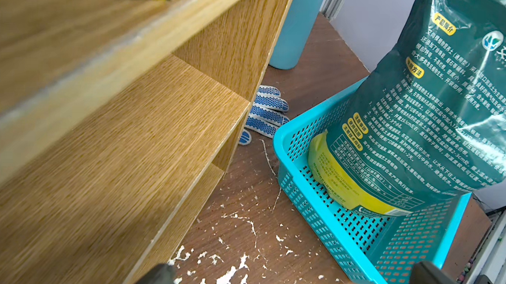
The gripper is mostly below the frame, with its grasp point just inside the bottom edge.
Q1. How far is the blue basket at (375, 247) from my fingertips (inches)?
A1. 15

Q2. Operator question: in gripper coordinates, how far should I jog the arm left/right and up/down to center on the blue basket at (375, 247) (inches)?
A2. right 6, down 10

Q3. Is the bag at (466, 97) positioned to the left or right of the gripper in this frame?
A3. right

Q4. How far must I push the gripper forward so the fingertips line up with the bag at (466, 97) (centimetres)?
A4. 20

